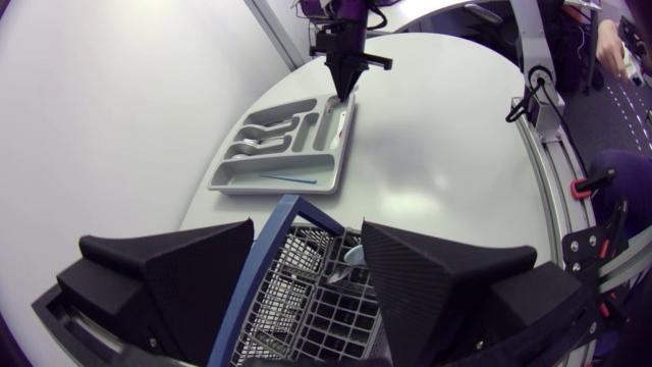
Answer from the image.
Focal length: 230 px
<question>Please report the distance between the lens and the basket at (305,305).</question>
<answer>0.205 m</answer>
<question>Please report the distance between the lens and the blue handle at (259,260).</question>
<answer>0.149 m</answer>
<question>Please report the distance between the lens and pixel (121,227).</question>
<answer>0.453 m</answer>
